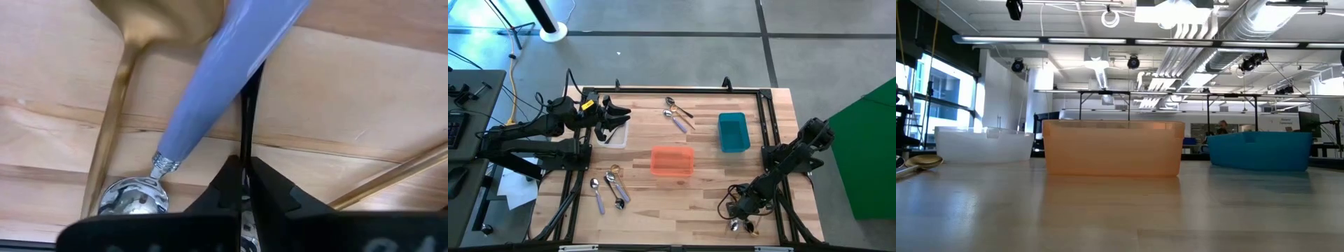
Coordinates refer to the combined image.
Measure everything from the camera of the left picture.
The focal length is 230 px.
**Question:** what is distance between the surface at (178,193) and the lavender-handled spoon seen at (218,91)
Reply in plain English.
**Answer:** Straight line: 7 cm.

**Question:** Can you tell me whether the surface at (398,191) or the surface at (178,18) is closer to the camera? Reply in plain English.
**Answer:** The surface at (178,18).

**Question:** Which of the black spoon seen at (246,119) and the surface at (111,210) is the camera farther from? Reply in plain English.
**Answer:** The farther one is the surface at (111,210).

